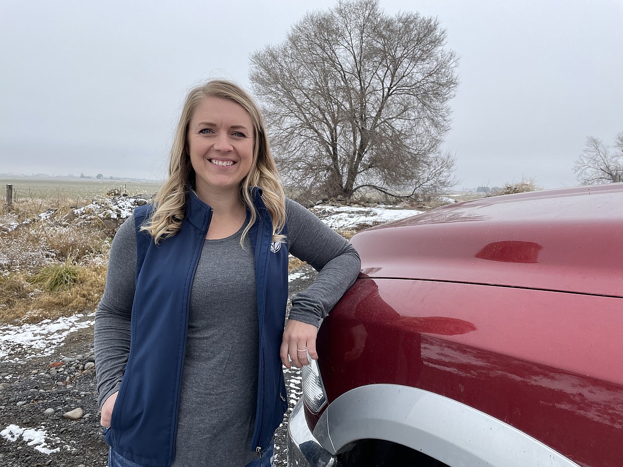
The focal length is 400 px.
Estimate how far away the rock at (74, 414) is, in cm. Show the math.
Opposite edges: (64, 418), (83, 410)
Real span ≈ 14.0 cm
Apparent span = sqrt((83 - 64)^2 + (418 - 410)^2) = 21 px
Depth = focal length * real span / apparent span = 400 * 14.0 / 21 = 266.7 cm
